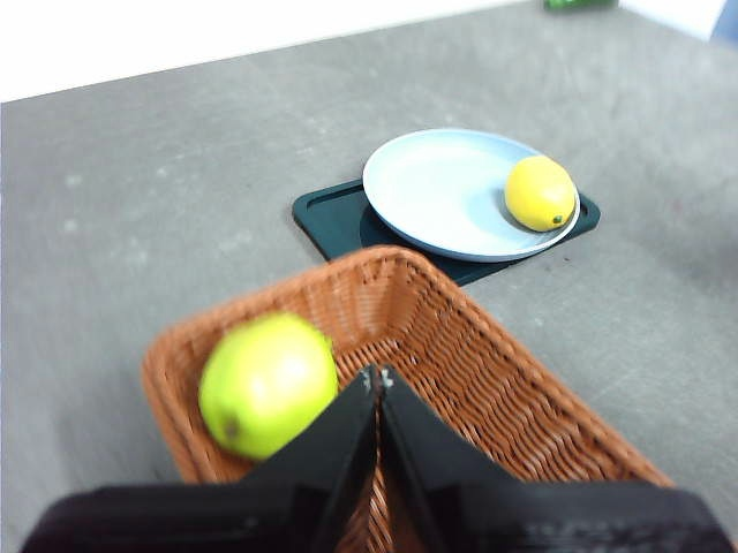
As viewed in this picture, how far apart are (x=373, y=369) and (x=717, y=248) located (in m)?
0.49

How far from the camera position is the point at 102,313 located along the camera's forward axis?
0.40m

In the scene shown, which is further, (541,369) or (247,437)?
(541,369)

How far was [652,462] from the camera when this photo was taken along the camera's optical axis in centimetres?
33.8

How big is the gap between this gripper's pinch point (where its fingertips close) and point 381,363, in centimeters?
24.0

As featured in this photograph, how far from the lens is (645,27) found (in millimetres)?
907

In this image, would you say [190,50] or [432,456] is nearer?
[432,456]

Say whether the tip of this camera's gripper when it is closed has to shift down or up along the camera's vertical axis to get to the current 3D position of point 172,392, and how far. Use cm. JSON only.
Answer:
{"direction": "down", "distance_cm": 3.5}

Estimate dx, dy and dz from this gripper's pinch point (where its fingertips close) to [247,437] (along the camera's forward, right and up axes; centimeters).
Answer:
(13.5, -6.6, -5.5)

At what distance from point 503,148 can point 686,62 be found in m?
0.47

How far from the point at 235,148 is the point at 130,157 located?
106 millimetres

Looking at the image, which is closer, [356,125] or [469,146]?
[469,146]

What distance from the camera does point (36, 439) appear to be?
0.33m

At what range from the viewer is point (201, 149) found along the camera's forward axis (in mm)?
567

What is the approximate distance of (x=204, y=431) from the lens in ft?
0.93

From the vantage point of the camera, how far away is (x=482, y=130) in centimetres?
63.0

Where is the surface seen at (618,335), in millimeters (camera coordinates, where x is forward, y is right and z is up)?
(412, 189, -46)

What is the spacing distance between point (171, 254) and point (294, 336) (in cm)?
21.0

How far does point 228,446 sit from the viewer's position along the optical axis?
275 mm

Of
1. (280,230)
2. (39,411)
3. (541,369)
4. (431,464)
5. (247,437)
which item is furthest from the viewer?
(280,230)

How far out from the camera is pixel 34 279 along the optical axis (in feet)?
1.38

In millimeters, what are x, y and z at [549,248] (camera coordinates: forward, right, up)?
(482, 158, 27)

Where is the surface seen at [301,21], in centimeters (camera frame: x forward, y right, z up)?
(75.5, -10.9, 36.8)

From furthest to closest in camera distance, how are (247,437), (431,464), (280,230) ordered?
(280,230)
(247,437)
(431,464)

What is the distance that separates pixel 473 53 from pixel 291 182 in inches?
16.36

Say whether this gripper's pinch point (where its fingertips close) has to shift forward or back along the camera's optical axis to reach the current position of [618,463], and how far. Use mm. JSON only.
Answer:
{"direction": "forward", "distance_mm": 140}

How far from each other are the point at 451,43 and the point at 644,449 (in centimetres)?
66.2
